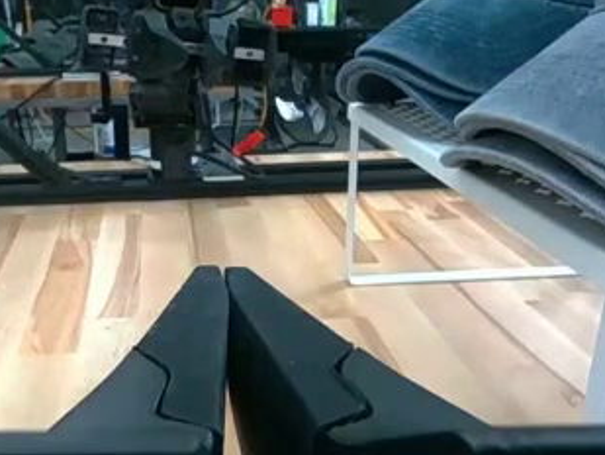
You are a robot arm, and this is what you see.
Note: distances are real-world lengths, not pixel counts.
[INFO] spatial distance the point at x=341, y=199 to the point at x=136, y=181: 26 cm.
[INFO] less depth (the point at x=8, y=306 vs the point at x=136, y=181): The point at x=8, y=306.
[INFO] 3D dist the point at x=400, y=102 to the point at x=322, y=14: 355 cm.
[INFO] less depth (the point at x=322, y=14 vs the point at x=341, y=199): The point at x=341, y=199.
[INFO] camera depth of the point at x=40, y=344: 46 cm.
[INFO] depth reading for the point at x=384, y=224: 73 cm.
